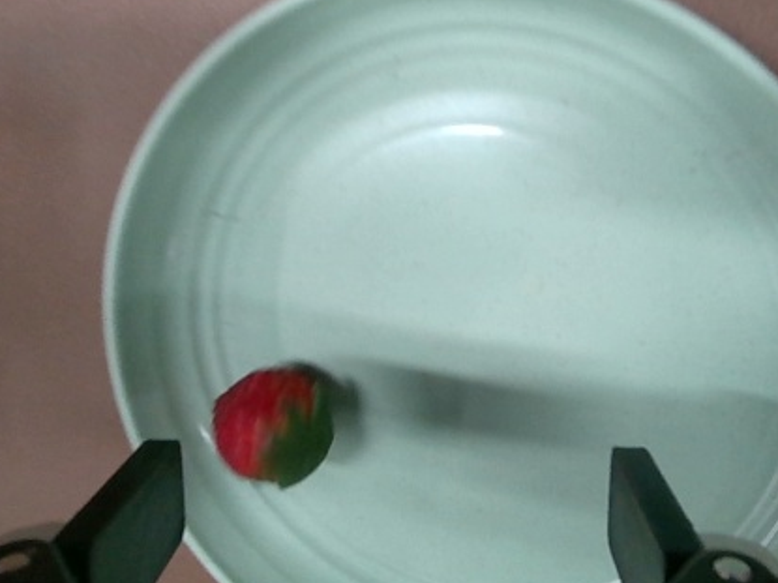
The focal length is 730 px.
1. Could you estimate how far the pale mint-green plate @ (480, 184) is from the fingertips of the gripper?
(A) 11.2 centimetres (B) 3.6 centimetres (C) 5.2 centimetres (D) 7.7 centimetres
D
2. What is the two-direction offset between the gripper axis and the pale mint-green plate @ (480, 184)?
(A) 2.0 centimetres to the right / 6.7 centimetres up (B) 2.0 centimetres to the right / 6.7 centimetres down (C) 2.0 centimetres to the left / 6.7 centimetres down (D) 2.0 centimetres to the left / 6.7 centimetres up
A
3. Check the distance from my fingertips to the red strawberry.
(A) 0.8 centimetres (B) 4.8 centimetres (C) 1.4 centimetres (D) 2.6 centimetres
B
